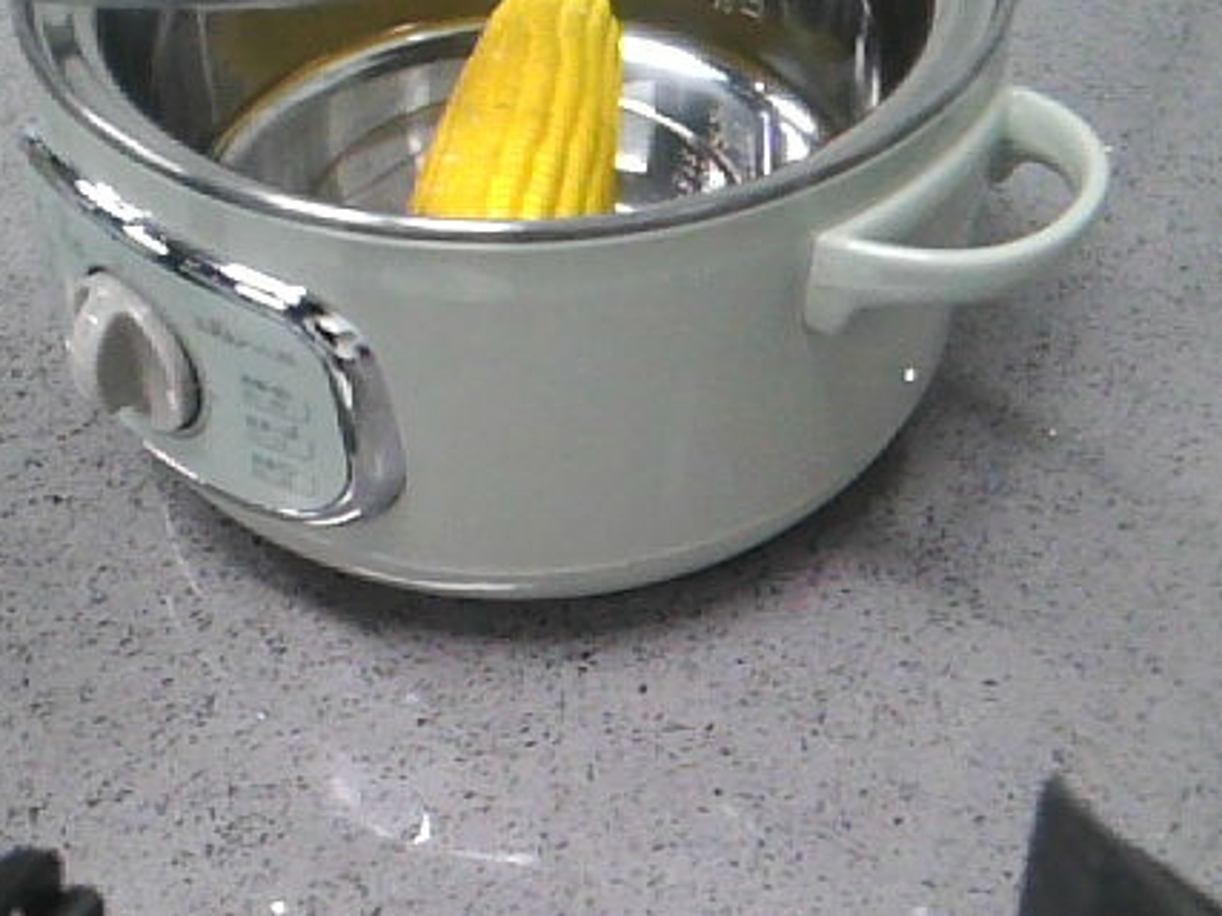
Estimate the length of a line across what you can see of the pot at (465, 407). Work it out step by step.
Actual size ≈ 22.5 cm
Edge pixels: (70, 331), (1104, 169)
Size in pixels = √((1104 − 70)² + (331 − 169)²) = 1047 px
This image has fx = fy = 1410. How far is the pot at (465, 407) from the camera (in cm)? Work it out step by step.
Distance from the camera = focal length × actual size ÷ size in pixels = 1410 × 22.5 ÷ 1047 = 30.3 cm
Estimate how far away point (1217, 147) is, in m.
0.50
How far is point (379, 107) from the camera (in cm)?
44.2
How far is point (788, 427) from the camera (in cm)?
32.8
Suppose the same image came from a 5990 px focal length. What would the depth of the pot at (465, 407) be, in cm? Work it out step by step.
Distance from the camera = focal length × actual size ÷ size in pixels = 5990 × 22.5 ÷ 1047 = 128.7 cm
